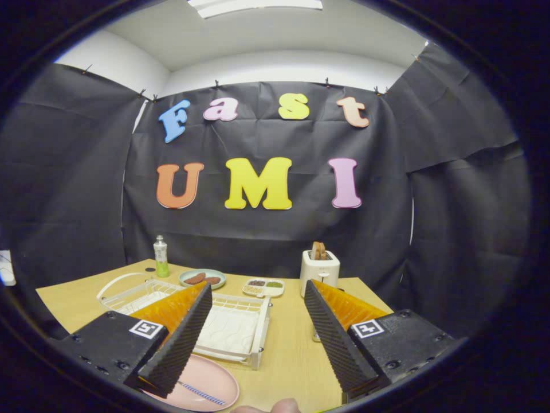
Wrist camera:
the green bottle located at (161, 256) distance to camera: 26 inches
distance camera to the white toaster located at (319, 269): 22 inches
depth of the surface at (149, 116): 37 inches
the white dish rack located at (231, 330) distance from lens: 14 inches
the surface at (378, 301) camera depth: 19 inches
farther target (the divided tray located at (264, 286), the surface at (203, 111)): the surface at (203, 111)
3D dist the green bottle located at (161, 256) to the white toaster located at (319, 269): 26 inches
sensor-to-surface at (158, 101) distance: 38 inches
